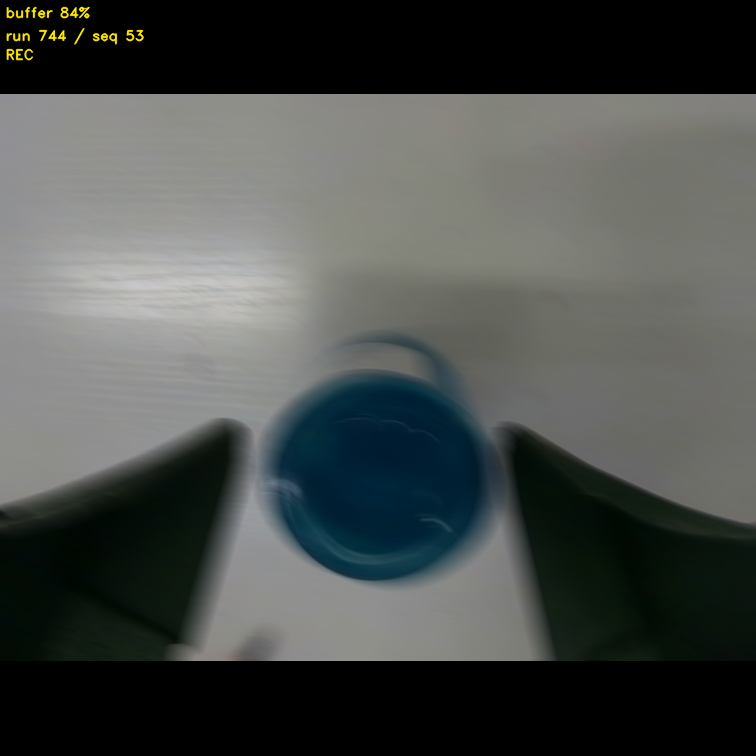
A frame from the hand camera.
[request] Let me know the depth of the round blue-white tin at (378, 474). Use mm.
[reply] Around 129mm.
